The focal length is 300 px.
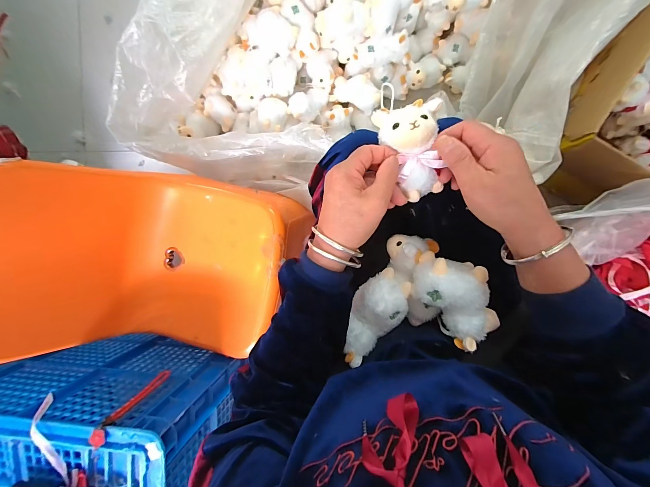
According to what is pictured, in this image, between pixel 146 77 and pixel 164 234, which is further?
pixel 146 77

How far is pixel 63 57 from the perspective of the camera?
94.9 centimetres

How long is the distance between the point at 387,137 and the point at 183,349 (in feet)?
2.04

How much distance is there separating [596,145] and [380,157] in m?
0.46

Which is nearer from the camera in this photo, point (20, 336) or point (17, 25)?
point (20, 336)

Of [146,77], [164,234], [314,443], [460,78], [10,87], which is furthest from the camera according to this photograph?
[10,87]

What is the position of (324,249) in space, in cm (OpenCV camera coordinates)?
(-0.1, 0.6, 31.2)

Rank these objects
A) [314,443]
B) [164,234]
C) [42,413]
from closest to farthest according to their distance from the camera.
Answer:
1. [314,443]
2. [42,413]
3. [164,234]

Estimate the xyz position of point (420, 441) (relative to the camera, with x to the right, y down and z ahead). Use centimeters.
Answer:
(7.6, 15.9, 23.8)

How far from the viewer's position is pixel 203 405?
1.656 feet

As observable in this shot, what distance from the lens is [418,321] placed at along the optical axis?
402 millimetres

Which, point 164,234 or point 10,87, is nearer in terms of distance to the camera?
point 164,234

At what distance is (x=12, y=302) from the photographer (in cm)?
42.2

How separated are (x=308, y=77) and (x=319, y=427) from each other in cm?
78.6

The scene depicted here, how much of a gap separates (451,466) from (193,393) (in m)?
0.44

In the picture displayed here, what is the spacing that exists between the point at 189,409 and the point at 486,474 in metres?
0.44

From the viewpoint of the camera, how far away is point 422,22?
71.8cm

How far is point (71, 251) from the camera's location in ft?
1.63

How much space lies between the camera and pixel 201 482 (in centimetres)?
28.7

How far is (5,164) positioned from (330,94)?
62.9cm

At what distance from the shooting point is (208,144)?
0.67 m

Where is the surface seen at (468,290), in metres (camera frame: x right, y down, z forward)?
(0.162, 0.053, 0.334)

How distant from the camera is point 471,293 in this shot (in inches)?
13.26
